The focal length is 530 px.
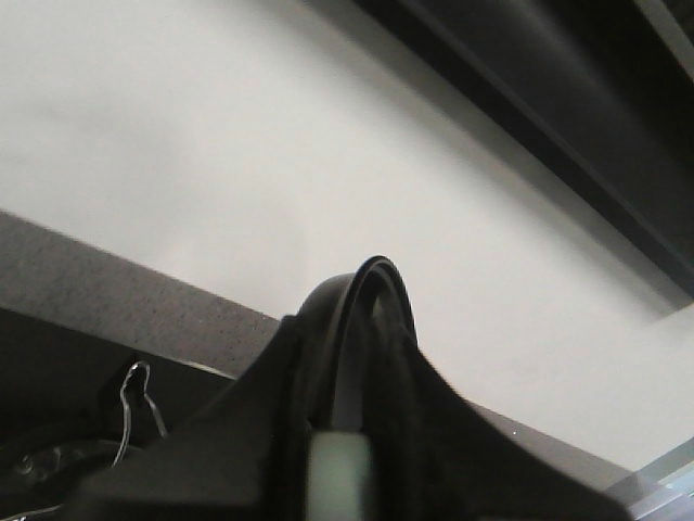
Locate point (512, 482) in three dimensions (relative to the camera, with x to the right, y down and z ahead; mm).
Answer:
(20, 30, 65)

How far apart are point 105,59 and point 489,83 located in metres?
0.273

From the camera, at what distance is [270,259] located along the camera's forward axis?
524 millimetres

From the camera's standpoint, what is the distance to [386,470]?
0.091 metres

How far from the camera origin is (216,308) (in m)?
0.523

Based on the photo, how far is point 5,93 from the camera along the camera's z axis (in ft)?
1.231

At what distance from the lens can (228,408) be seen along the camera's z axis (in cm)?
8.2

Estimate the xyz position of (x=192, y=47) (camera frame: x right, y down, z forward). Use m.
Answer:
(-0.110, -0.134, 0.380)

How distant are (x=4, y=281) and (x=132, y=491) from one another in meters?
0.395

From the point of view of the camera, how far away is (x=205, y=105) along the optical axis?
41.0 centimetres

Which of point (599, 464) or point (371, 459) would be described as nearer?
point (371, 459)

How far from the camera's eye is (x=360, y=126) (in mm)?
448

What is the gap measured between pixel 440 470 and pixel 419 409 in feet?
0.054

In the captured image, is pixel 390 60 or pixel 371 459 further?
pixel 390 60

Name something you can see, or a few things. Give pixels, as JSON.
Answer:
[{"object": "black frying pan", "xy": [375, 289]}]

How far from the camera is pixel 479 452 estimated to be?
0.073m

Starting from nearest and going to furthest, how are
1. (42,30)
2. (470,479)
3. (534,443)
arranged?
(470,479)
(42,30)
(534,443)

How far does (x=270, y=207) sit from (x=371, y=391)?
1.243ft
